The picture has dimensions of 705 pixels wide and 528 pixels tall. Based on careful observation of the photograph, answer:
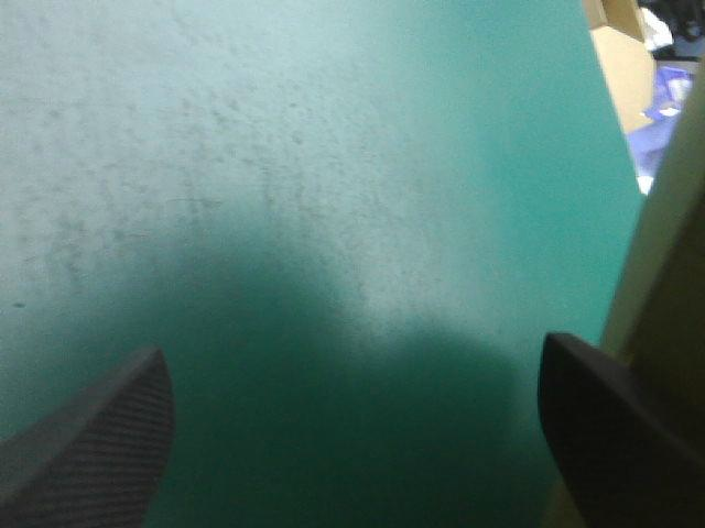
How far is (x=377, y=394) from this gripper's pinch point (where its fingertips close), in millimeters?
255

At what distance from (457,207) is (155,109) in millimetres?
267

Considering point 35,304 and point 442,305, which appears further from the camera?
point 442,305

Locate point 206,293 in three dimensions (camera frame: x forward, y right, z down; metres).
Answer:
(0.308, -0.080, 0.032)

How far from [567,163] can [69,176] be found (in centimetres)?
54.4

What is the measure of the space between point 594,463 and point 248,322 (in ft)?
0.800

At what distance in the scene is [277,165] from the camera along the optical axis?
0.372 metres

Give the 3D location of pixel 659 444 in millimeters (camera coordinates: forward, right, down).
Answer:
(77, 44, 29)

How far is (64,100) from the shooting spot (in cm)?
28.8

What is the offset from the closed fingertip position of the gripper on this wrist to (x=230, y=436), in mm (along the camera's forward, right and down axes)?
(170, -64, 74)

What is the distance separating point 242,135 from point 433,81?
0.231 metres

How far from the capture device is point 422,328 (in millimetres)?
410

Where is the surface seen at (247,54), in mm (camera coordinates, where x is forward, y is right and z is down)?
(384, -71, -128)

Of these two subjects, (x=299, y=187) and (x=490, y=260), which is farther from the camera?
(x=490, y=260)

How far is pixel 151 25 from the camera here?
338 millimetres

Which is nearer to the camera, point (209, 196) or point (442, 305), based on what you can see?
point (209, 196)

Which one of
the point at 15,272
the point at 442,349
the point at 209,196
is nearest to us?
the point at 15,272

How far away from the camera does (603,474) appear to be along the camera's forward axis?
0.310ft

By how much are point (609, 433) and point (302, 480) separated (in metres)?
0.251

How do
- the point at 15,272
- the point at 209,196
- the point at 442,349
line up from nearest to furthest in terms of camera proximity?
the point at 15,272
the point at 209,196
the point at 442,349

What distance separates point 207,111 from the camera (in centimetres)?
34.7

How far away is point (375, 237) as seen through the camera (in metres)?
0.413

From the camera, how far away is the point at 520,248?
51.9 centimetres

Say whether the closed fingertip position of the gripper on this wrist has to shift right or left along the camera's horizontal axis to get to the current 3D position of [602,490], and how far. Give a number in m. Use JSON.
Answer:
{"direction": "right", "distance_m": 0.042}

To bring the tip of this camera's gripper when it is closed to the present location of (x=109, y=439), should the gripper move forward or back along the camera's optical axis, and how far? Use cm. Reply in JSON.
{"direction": "back", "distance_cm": 2.7}

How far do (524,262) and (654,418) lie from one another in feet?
1.478

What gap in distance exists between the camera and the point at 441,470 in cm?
37.8
